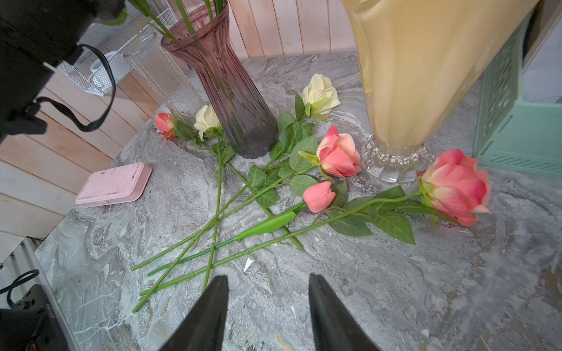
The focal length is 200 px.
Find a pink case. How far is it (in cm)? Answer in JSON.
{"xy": [113, 185], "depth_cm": 47.4}
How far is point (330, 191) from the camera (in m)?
0.28
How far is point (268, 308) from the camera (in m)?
0.25
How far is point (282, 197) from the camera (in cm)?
33.3
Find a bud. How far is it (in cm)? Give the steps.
Position in the image: (319, 197)
Opposite edges: (306, 202), (334, 192)
Apparent size = sqrt((334 - 306)^2 + (202 - 192)^2) = 30 px
Actual size: about 4.1 cm
Distance = focal length * actual size / apparent size = 200 * 4.1 / 30 = 27.3 cm
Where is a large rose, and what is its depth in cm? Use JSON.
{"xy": [456, 185], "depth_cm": 20.1}
